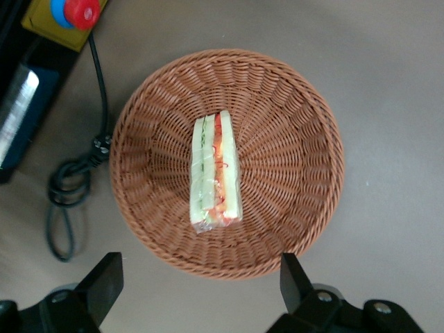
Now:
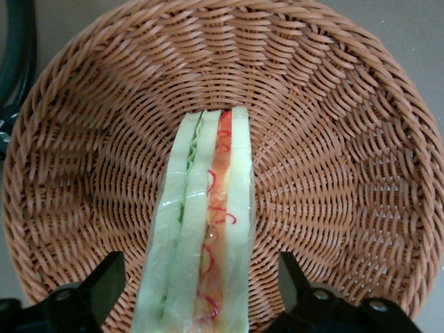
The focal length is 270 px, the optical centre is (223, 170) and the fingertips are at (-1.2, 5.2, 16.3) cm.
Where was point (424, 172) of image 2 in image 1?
[324, 128]
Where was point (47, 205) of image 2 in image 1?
[131, 182]
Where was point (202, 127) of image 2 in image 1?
[206, 125]
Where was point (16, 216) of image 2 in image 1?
[120, 189]
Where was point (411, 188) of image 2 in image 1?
[322, 136]
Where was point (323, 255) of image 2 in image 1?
[289, 186]
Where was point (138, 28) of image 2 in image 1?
[165, 81]
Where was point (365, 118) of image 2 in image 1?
[294, 104]
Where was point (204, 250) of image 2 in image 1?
[215, 180]
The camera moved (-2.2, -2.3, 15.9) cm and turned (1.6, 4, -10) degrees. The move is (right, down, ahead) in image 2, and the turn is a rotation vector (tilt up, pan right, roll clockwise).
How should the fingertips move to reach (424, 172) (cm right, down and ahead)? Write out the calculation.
Same point in image 1: (324, 128)
Lens distortion: small
Without the rotation = (324, 128) rotated by (-1.6, -4, 10) degrees = (308, 153)
Parallax in x = 308 - 424 = -116 px
Pixels from centre = 308 - 223 = 85 px
Depth = (focal length * move right - pixels from centre * move ahead) / parallax = (270 * (-2.2) - 85 * 15.9) / (-116) = (-594 - 1351.5) / (-116) = -1945.5 / (-116) = 16.8 cm
Right of the camera = (x - centre x) * depth / focal length = (424 - 223) * 16.8 / 270 = 12.5 cm
Down from the camera = (y - centre y) * depth / focal length = (172 - 170) * 16.8 / 270 = 0.1 cm
From the fingertips = (right, down, depth) - fingertips = (12.5, 0.1, 16.8) - (-1.2, 5.2, 16.3) = (13.7, -5.1, 0.5) cm
If I closed now, would that point be between the fingertips? no
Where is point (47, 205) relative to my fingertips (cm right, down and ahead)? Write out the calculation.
Same point in image 1: (131, 182)
Lens distortion: small
Without the rotation = (131, 182) rotated by (-1.6, -4, 10) degrees = (108, 172)
Parallax in x = 108 - 47 = 61 px
Pixels from centre = 108 - 223 = -115 px
Depth = (focal length * move right - pixels from centre * move ahead) / parallax = (270 * (-2.2) - (-115) * 15.9) / 61 = (-594 - (-1828.5)) / 61 = 1234.5 / 61 = 20.2 cm
Right of the camera: about -13.3 cm
Down from the camera: about 2.6 cm
From the fingertips = (right, down, depth) - fingertips = (-13.3, 2.6, 20.2) - (-1.2, 5.2, 16.3) = (-12.1, -2.6, 3.9) cm
If I closed now, would that point be between the fingertips? no
